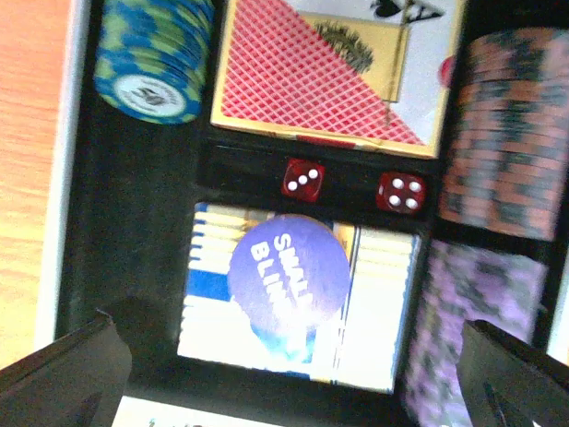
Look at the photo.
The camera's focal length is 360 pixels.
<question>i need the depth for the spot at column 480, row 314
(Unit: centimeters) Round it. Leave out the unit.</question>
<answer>13</answer>
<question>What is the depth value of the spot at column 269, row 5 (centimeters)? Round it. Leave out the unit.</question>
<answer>14</answer>
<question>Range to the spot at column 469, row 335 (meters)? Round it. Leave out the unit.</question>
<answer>0.09</answer>
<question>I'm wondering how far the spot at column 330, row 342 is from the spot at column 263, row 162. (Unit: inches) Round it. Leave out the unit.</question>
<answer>3</answer>
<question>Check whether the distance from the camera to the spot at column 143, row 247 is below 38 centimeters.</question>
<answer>Yes</answer>
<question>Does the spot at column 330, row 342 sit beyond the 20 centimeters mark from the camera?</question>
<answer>No</answer>
